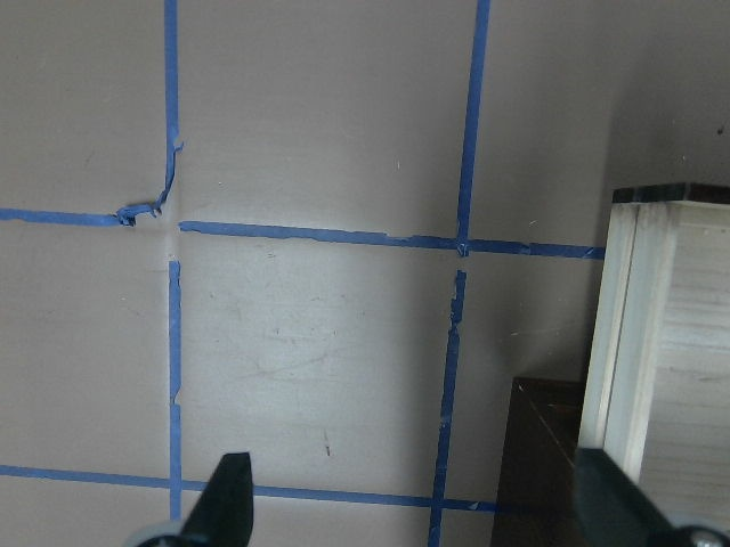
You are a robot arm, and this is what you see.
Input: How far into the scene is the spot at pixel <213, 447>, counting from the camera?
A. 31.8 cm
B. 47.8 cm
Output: B
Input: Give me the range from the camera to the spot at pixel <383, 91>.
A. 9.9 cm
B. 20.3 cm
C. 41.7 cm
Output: C
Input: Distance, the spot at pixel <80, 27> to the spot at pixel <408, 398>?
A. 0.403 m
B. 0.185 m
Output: A
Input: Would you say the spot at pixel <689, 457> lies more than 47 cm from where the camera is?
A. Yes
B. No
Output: B
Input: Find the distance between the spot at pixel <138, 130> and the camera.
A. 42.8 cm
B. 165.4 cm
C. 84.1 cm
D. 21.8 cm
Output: A
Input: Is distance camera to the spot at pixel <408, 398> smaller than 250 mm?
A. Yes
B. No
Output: B
